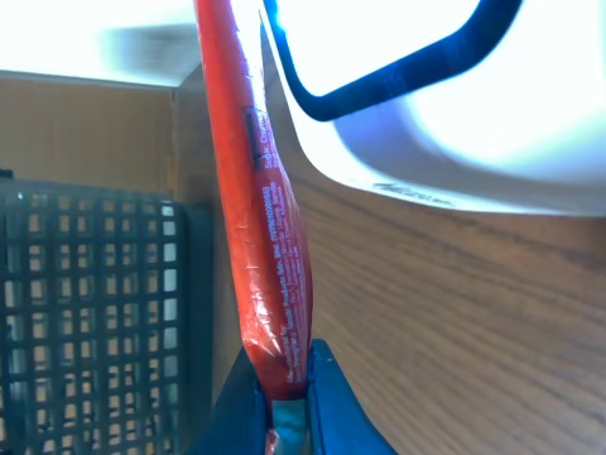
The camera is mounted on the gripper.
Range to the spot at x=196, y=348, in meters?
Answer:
Roughly 0.508 meters.
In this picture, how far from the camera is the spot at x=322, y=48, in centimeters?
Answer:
Roughly 9.2 centimeters.
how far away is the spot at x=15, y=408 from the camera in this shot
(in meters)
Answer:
Roughly 0.408 meters.
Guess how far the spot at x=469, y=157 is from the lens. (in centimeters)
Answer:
Roughly 7.1 centimeters.
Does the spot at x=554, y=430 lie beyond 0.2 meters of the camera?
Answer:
Nope.
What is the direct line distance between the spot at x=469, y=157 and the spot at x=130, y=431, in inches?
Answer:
Roughly 21.0 inches.
